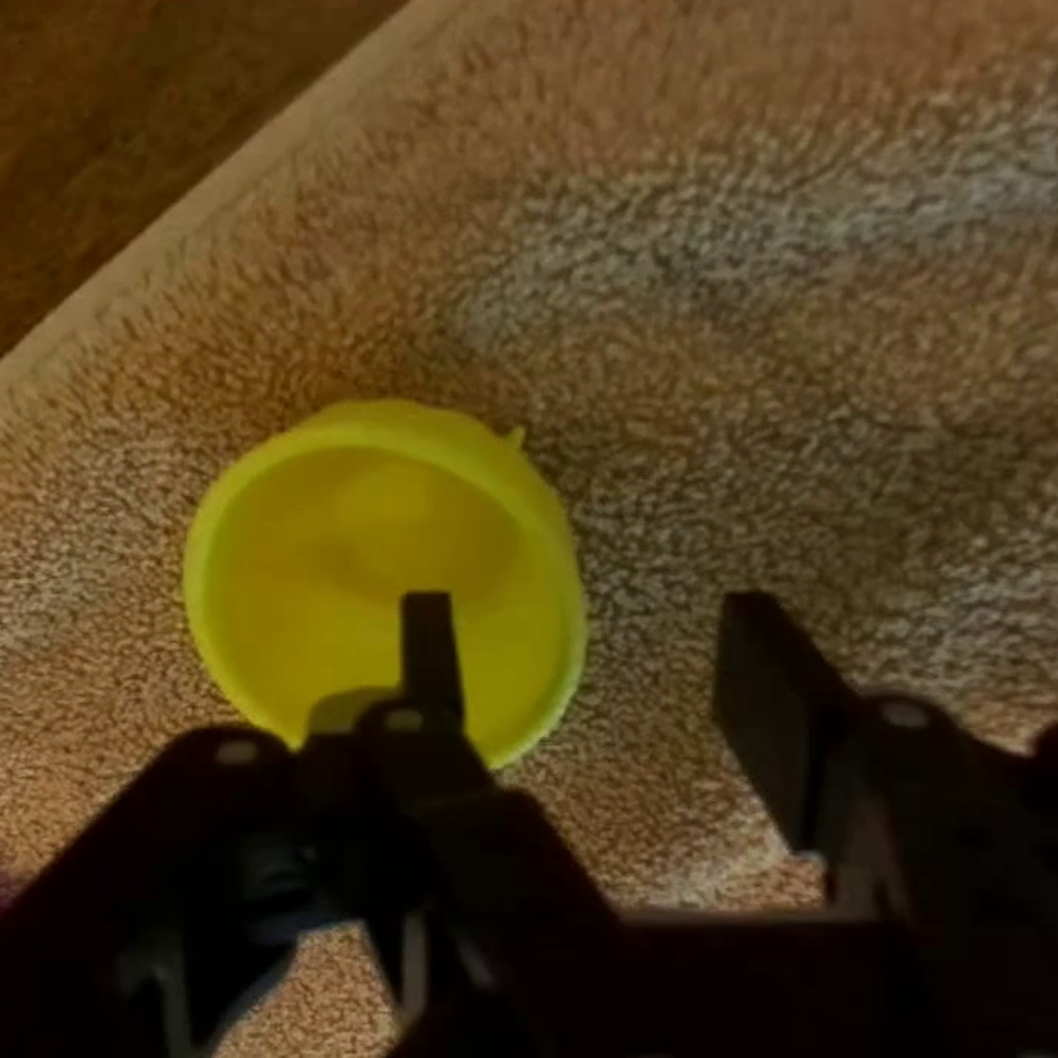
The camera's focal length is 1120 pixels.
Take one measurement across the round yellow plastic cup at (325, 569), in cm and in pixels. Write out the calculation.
True span ≈ 6.1 cm
Edge pixels: (182, 554), (584, 598)
Span in pixels = √((584 - 182)² + (598 - 554)²) = 404 px
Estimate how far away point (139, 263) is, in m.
0.19
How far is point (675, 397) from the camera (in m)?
0.17
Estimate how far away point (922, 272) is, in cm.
16.0
